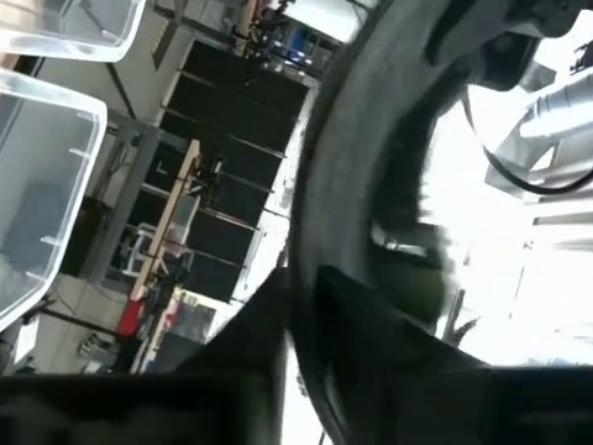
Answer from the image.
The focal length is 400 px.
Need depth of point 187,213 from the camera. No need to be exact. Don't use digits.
Three hundred one centimetres
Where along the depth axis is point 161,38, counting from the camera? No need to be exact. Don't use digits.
Three hundred fifty-six centimetres
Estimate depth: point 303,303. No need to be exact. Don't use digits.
Nine centimetres
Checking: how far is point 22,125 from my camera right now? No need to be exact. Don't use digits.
Forty-one centimetres
